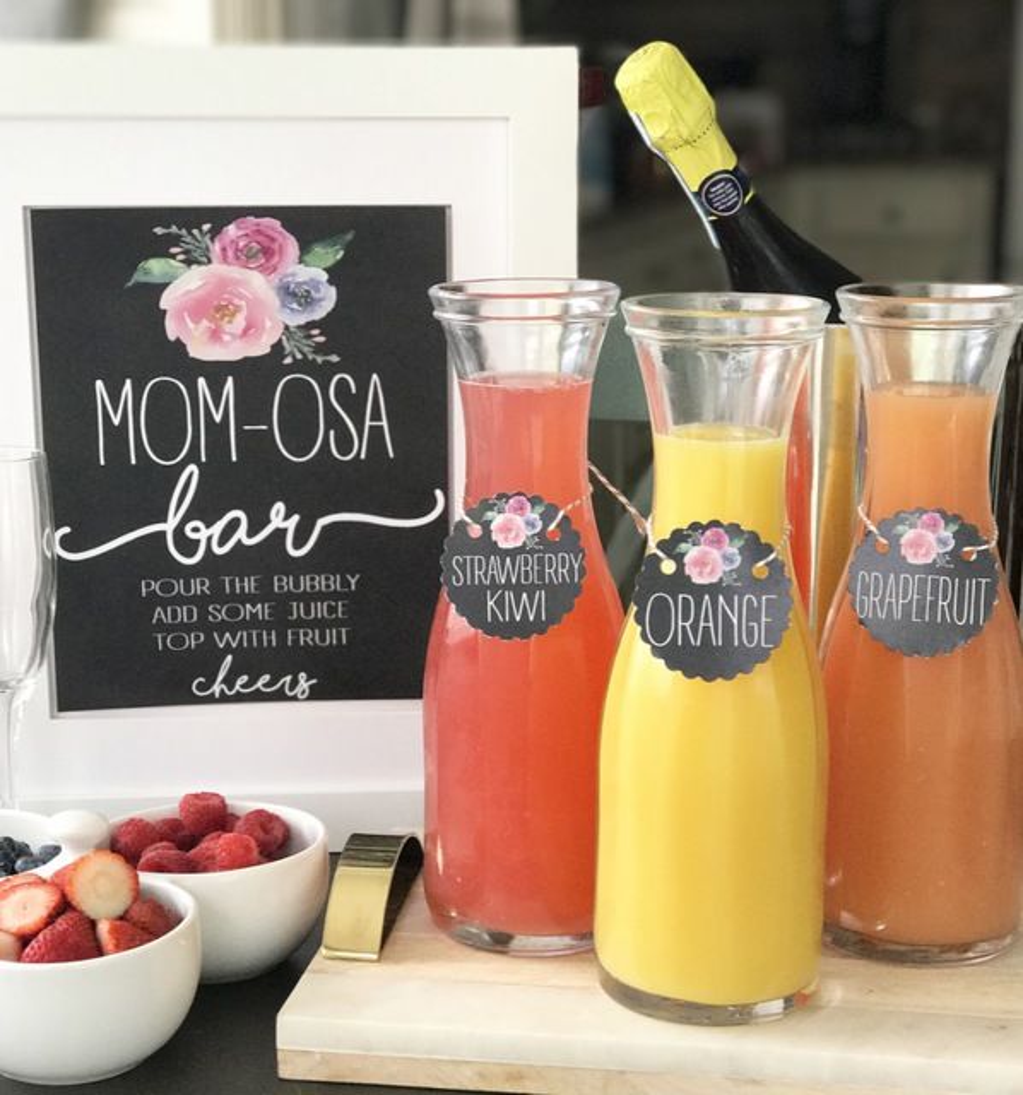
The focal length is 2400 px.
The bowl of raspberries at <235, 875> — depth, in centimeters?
93 cm
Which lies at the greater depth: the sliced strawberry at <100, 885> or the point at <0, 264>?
the point at <0, 264>
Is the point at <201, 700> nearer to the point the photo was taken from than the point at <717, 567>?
no
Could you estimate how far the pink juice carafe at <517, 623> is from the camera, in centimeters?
92 cm
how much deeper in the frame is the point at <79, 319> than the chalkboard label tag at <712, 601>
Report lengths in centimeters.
19 cm
